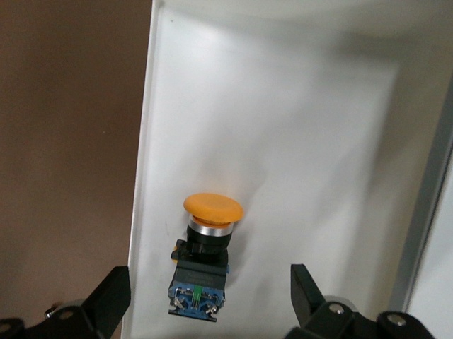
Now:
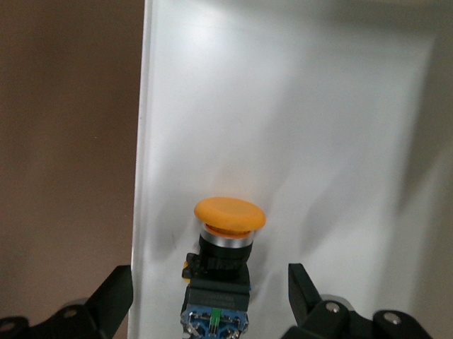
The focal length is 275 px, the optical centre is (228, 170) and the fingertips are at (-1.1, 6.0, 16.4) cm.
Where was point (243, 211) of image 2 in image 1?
[225, 206]
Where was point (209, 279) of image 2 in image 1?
[193, 261]
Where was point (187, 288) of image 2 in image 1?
[175, 268]
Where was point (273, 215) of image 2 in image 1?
[252, 210]
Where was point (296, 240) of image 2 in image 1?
[271, 232]
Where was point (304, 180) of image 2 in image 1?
[281, 182]
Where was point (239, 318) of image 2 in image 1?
[217, 295]
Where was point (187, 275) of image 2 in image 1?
[175, 257]
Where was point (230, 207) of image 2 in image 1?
[214, 202]
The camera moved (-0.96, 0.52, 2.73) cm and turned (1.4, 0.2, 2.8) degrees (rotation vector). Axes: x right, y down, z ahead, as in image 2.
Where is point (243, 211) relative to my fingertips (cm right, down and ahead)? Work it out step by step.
Same point in image 1: (225, 206)
Lens distortion: small
Without the rotation = (225, 206) rotated by (-1.4, -0.2, -2.8) degrees = (226, 213)
Shift in x = 226 − 243 = -17 px
Pixels from centre = 226 − 228 = -2 px
Depth = (focal length × move right − pixels from centre × move ahead) / shift = (275 × (-0.96) − (-2) × 2.73) / (-17) = (-264 − (-5.46)) / (-17) = -258.54 / (-17) = 15.2 cm
Right of the camera = (x − centre x) × depth / focal length = (243 − 228) × 15.2 / 275 = 0.8 cm
Down from the camera = (y − centre y) × depth / focal length = (211 − 170) × 15.2 / 275 = 2.3 cm
Offset = (right, down, depth) − fingertips = (0.8, 2.3, 15.2) − (-1.1, 6.0, 16.4) = (1.9, -3.7, -1.2) cm
If I closed now, would that point be between the fingertips? no
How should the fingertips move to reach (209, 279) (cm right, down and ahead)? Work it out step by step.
Same point in image 1: (193, 261)
Lens distortion: small
Without the rotation = (193, 261) rotated by (-1.4, -0.2, -2.8) degrees = (196, 270)
Shift in x = 196 − 209 = -13 px
Pixels from centre = 196 − 228 = -32 px
Depth = (focal length × move right − pixels from centre × move ahead) / shift = (275 × (-0.96) − (-32) × 2.73) / (-13) = (-264 − (-87.36)) / (-13) = -176.64 / (-13) = 13.6 cm
Right of the camera = (x − centre x) × depth / focal length = (209 − 228) × 13.6 / 275 = -0.9 cm
Down from the camera = (y − centre y) × depth / focal length = (279 − 170) × 13.6 / 275 = 5.4 cm
Offset = (right, down, depth) − fingertips = (-0.9, 5.4, 13.6) − (-1.1, 6.0, 16.4) = (0.2, -0.6, -2.8) cm
If I closed now, would that point be between the fingertips? maybe
